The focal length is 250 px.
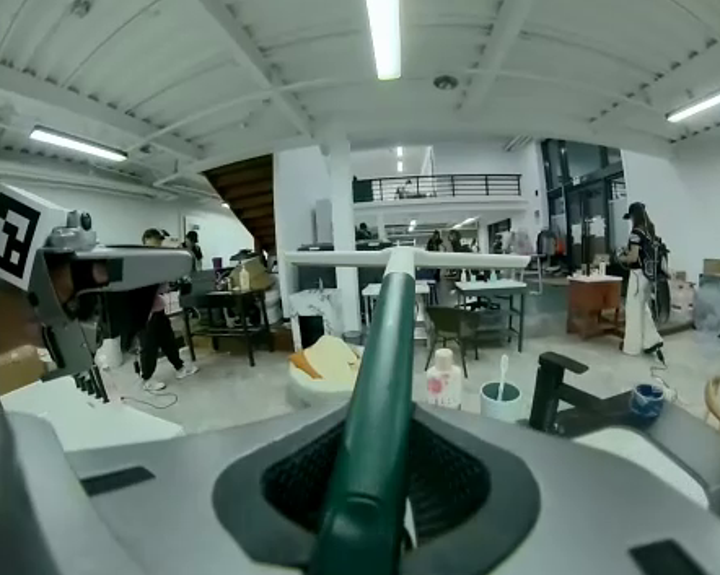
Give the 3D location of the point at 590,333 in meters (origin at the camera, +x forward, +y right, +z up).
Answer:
(2.342, 2.879, -0.612)

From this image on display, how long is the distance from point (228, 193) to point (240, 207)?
0.330m

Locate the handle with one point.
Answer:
[373,393]

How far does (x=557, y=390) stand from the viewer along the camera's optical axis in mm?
385

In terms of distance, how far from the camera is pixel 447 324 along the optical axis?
221.5cm

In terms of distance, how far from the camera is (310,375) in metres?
1.913

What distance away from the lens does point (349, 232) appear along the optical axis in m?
2.836

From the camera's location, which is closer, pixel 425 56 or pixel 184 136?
pixel 425 56

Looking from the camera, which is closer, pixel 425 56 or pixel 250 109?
pixel 425 56

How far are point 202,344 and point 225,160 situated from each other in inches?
104.60

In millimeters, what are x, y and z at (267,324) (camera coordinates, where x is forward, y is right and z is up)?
(3158, -1212, -496)

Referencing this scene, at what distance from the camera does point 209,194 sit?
4.454 metres

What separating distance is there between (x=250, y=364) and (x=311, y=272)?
1363 mm

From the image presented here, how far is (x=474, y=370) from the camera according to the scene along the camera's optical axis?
2187mm

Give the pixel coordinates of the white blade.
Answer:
(401,258)

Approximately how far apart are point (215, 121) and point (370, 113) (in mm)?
1888

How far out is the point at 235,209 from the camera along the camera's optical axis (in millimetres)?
4192

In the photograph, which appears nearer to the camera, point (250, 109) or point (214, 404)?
point (214, 404)

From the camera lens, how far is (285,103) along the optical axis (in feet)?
6.659
